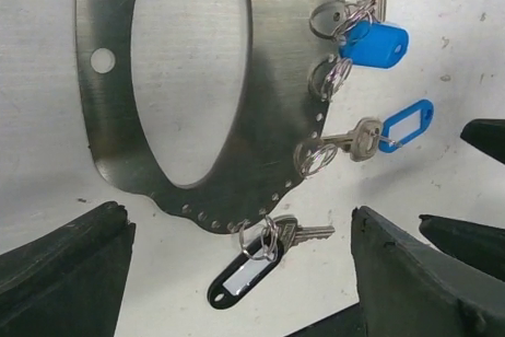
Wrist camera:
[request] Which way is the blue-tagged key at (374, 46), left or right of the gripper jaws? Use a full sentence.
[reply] To grasp the blue-tagged key at (374, 46), the jaws have to slide right.
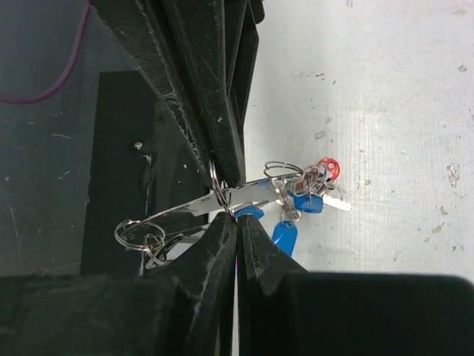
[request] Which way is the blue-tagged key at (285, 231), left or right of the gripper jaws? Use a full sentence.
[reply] To grasp the blue-tagged key at (285, 231), the jaws have to slide right.
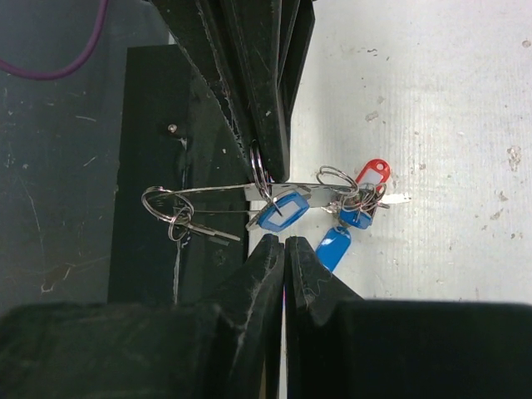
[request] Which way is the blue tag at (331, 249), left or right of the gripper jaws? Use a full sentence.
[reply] To grasp the blue tag at (331, 249), the jaws have to slide right.
